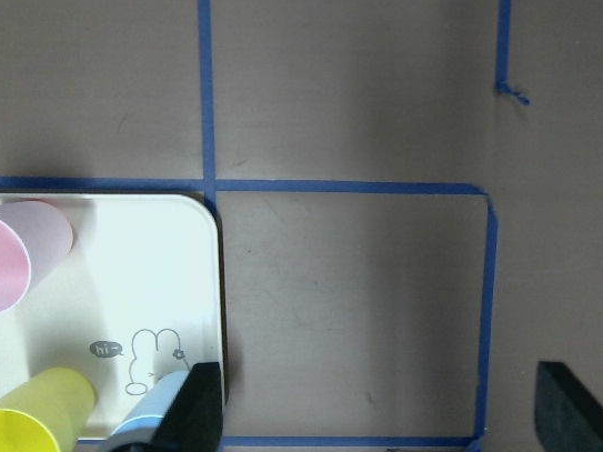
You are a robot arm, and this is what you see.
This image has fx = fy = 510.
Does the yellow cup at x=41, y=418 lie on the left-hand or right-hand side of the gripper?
I'm going with left.
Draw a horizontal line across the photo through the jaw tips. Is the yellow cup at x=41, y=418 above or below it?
The yellow cup at x=41, y=418 appears below the jaw tips in the photo.
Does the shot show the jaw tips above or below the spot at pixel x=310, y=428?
In the shot, the jaw tips are above the spot at pixel x=310, y=428.
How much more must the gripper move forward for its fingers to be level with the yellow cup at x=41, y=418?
195 mm more.
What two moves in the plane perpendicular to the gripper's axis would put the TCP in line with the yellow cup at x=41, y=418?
It's 233 mm to the left and 133 mm down in the gripper's frame.
